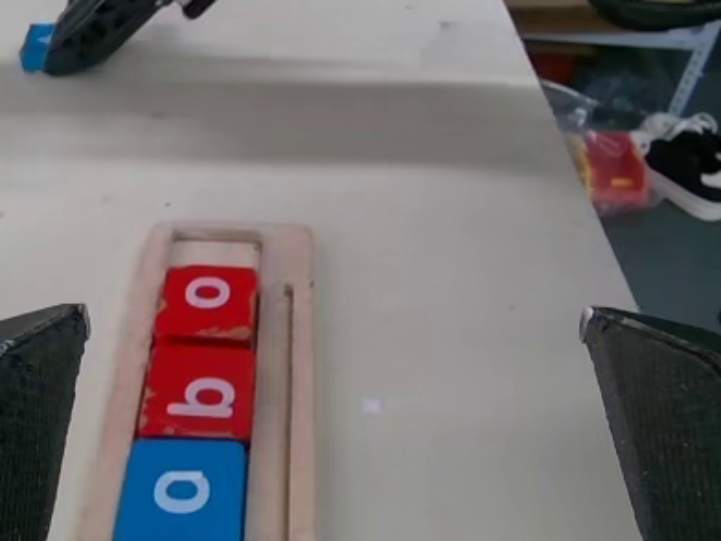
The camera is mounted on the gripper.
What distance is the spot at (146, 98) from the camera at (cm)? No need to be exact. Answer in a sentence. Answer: Along the camera's viewing axis, the spot at (146, 98) is 32 centimeters out.
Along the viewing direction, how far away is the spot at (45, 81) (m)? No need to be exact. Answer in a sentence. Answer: The spot at (45, 81) lies at roughly 0.32 meters from the camera.
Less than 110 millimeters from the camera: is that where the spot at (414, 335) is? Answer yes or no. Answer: No.
